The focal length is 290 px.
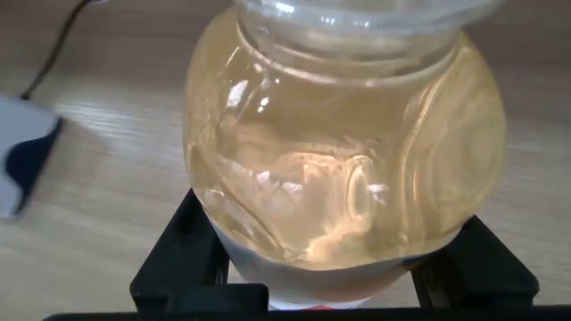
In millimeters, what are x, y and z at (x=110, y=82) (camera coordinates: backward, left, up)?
(-321, 193, 86)

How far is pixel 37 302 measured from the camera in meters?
0.259

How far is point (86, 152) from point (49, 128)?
4.1 centimetres

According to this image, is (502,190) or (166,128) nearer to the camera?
(502,190)

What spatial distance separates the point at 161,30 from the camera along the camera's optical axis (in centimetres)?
32.8

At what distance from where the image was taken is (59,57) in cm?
34.9

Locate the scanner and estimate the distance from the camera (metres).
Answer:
(18, 165), 0.277 metres

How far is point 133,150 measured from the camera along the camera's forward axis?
28.7 centimetres

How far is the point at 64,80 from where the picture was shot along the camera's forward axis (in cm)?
33.5

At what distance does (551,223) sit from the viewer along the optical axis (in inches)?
7.91

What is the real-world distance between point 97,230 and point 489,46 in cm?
38.2

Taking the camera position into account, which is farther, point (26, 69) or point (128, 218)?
point (26, 69)

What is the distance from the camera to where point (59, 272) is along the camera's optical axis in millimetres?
263

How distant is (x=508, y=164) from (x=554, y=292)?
8.7 centimetres

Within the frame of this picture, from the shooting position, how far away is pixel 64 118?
0.318 meters

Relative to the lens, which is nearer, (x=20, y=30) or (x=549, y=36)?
(x=549, y=36)

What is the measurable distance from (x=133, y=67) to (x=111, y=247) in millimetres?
191

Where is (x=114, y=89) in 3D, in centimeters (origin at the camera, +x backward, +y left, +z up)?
(-31.6, 18.6, 7.7)

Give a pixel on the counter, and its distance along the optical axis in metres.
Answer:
(106, 222), 0.269 metres
